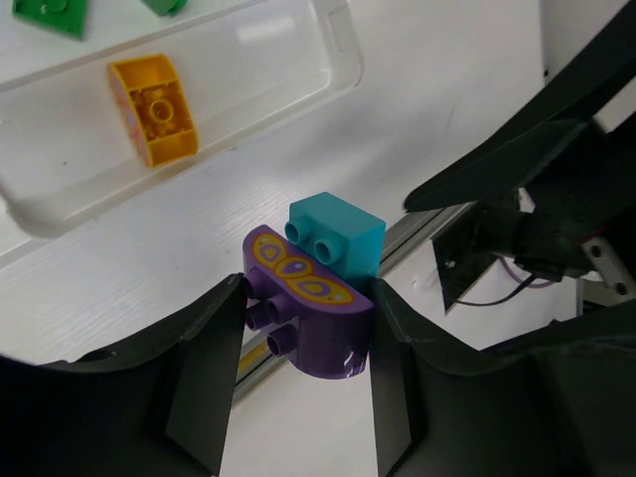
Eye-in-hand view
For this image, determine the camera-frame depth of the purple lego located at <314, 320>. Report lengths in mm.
123 millimeters or so.

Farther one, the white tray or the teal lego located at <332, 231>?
The white tray is further away.

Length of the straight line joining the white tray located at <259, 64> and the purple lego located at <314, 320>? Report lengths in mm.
Straight line: 245 millimeters.

